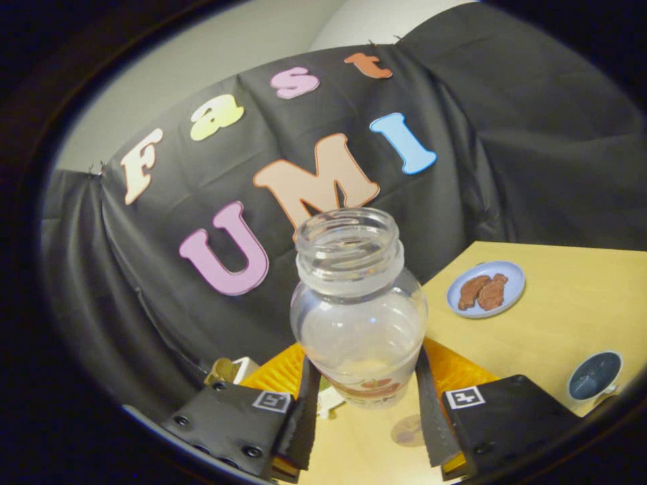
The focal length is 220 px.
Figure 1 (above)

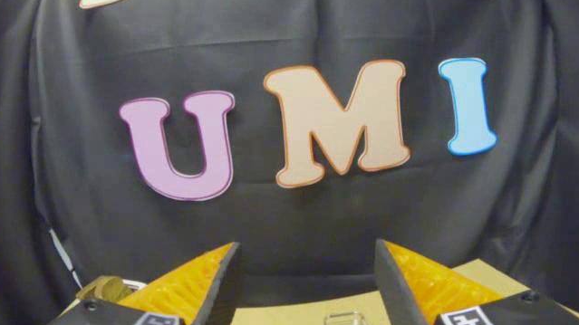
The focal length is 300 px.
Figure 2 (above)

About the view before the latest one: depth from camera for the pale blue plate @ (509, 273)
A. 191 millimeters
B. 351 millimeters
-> B
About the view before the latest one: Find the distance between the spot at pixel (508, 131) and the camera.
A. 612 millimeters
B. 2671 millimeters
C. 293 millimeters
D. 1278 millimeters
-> A
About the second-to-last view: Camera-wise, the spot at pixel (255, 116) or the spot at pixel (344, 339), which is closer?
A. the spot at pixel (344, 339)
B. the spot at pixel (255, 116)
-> A
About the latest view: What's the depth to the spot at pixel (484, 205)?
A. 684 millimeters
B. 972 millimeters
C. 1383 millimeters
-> A
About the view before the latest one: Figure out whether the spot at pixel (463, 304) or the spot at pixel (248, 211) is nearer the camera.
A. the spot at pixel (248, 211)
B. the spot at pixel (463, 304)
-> B
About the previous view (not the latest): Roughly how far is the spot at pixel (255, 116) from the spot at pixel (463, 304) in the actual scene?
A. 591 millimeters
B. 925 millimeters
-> B
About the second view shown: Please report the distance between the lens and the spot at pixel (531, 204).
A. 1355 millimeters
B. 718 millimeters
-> B
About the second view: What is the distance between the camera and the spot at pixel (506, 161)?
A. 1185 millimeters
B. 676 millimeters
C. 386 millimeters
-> B
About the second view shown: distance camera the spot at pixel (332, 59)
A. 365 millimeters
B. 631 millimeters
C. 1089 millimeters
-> B
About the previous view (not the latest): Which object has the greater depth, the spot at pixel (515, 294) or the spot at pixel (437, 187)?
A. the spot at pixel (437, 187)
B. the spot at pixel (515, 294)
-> A
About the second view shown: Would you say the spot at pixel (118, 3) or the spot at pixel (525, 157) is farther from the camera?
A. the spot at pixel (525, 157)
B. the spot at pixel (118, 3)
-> A
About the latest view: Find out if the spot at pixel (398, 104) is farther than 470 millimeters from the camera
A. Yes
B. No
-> A
